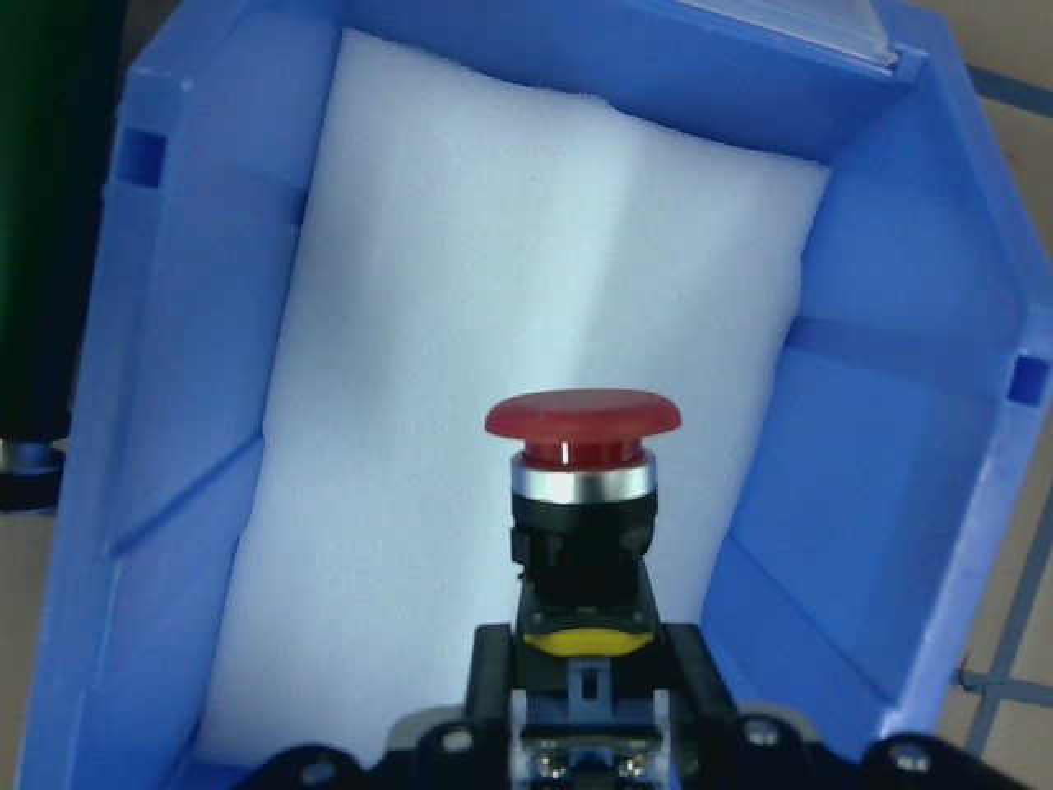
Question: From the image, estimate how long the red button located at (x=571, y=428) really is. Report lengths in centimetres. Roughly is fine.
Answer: Approximately 4 centimetres

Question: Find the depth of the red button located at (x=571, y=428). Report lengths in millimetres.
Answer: Approximately 155 millimetres

